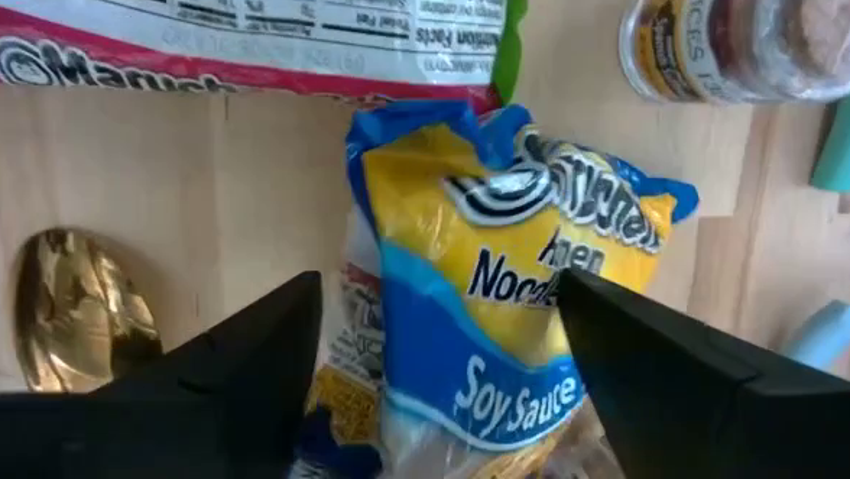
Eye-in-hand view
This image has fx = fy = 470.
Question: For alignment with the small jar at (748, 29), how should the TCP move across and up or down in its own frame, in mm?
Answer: Go 67 mm right and 58 mm up.

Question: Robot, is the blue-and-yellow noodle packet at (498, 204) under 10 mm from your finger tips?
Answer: no

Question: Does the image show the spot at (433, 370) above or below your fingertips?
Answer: In the image, the spot at (433, 370) is below the fingertips.

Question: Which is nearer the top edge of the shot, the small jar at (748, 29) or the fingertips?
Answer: The small jar at (748, 29) is nearer the top of the shot than the fingertips.

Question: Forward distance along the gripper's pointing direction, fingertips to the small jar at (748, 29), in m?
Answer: Approximately 0.019 m.

